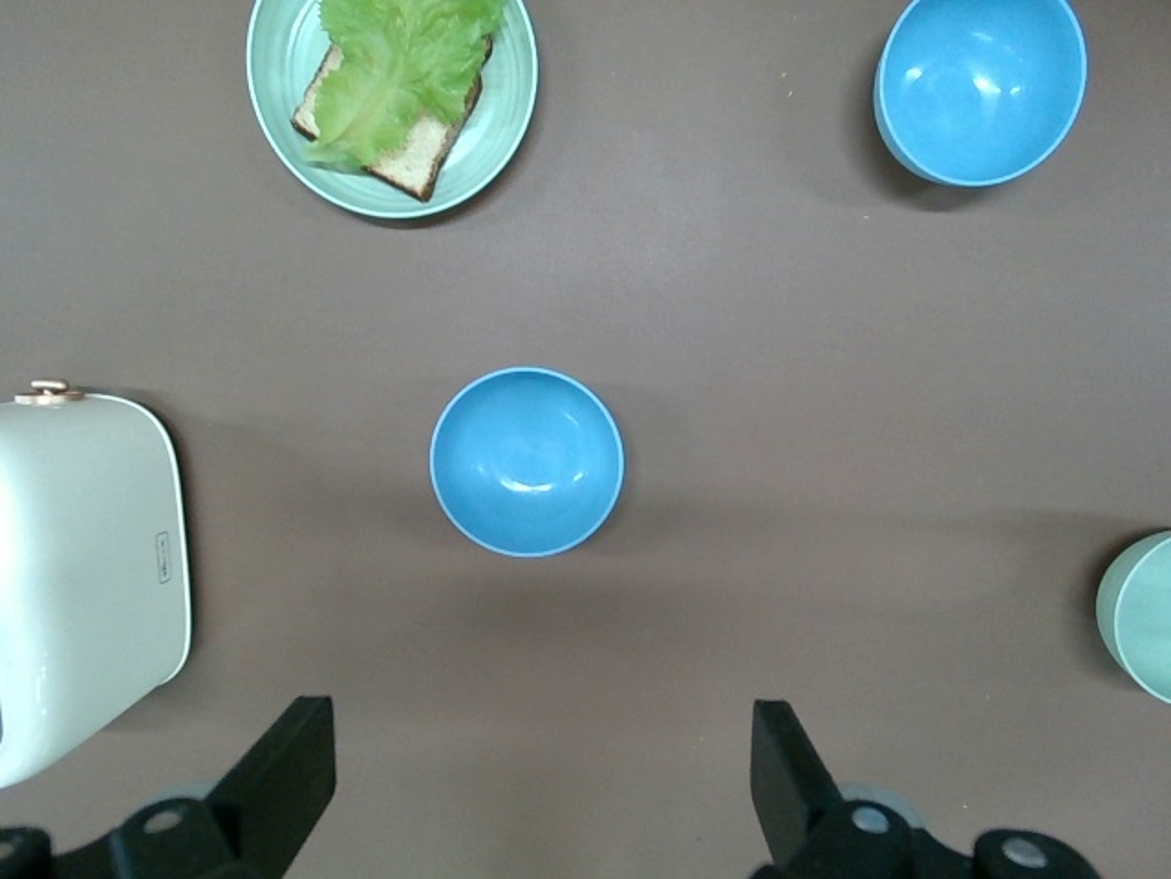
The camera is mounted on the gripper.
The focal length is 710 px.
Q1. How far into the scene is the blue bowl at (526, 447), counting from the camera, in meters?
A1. It's about 0.536 m away.

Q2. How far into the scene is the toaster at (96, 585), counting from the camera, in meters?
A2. It's about 0.443 m away.

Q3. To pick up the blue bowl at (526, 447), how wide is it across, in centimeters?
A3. About 13.6 cm, judging by the image.

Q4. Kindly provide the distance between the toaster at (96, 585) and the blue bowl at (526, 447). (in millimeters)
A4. I get 292 mm.

